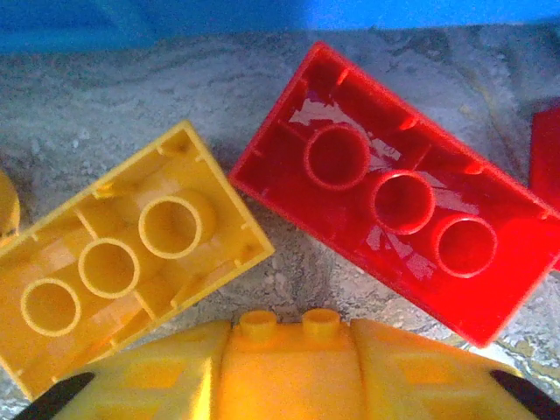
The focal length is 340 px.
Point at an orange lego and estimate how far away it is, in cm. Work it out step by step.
Location: (160, 232)
Edges: (68, 201), (152, 328)
Apparent span = √((152 − 68)² + (328 − 201)²) = 152 px
Actual span ≈ 3.2 cm
Distance from the camera = focal length × actual span ÷ apparent span = 340 × 3.2 ÷ 152 = 7.2 cm
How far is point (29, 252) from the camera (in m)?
0.081
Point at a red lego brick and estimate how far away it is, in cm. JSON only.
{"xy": [343, 157], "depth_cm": 7.9}
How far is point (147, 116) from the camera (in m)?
0.089
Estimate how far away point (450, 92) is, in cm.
8.7
